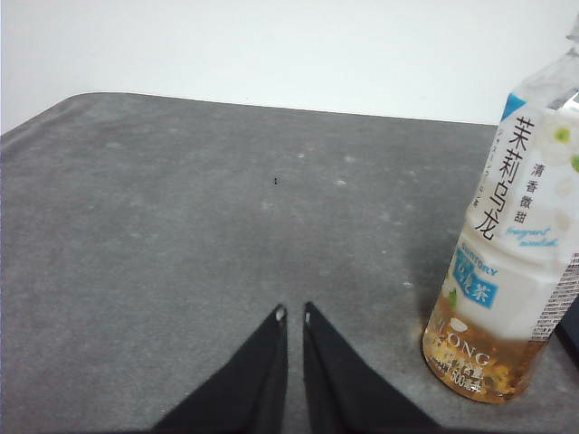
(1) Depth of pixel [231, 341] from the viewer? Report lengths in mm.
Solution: 273
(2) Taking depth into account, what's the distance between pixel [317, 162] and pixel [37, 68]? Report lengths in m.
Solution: 0.512
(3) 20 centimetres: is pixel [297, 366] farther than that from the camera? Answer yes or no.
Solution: Yes
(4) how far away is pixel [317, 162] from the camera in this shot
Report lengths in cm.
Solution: 52.7
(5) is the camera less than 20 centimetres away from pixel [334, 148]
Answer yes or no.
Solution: No
